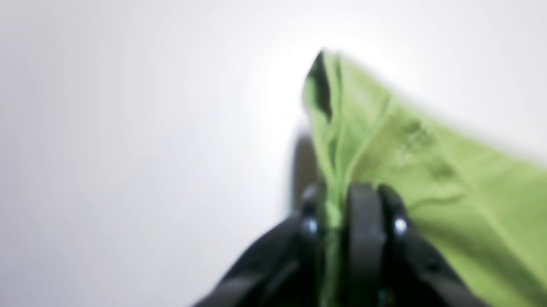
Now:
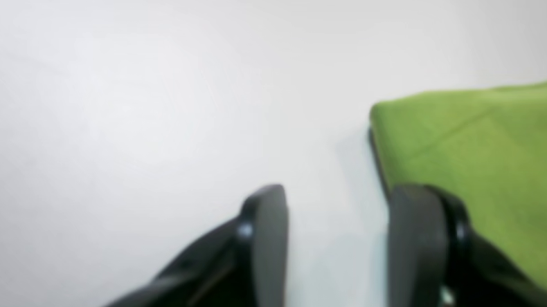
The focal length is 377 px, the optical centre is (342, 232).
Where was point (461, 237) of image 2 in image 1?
on the gripper
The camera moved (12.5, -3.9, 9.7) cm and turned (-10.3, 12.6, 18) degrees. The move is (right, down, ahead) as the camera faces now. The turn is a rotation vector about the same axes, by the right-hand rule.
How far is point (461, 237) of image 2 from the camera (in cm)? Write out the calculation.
Same point in image 1: it moves with the camera, so can't triangulate
Estimated depth ≈ 8.2 cm
